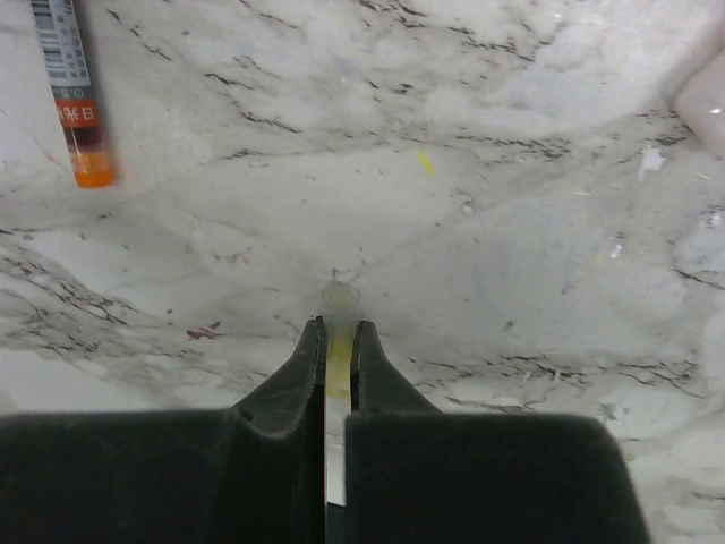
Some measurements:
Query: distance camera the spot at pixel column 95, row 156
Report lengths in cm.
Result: 12.9 cm
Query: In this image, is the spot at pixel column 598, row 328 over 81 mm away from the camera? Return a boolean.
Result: True
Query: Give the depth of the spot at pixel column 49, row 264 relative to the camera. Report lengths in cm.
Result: 15.5 cm
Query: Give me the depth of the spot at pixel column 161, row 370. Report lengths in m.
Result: 0.173 m
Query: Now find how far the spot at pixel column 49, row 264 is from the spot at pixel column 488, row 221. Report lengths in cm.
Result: 15.1 cm
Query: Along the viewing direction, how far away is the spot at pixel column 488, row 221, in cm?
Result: 13.5 cm
